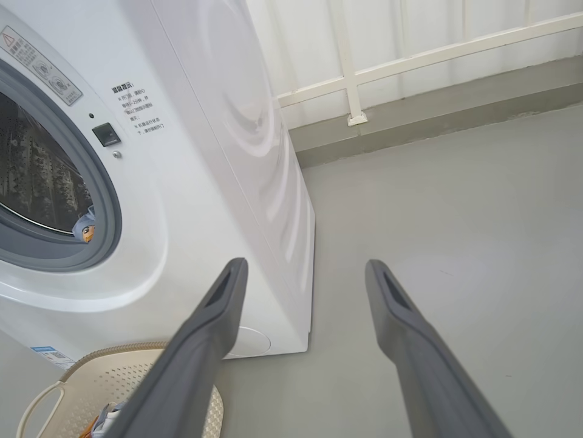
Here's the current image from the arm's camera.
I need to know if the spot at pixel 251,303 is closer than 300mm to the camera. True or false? False.
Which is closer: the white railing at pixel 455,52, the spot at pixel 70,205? The spot at pixel 70,205.
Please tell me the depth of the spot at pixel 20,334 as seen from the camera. 559mm.
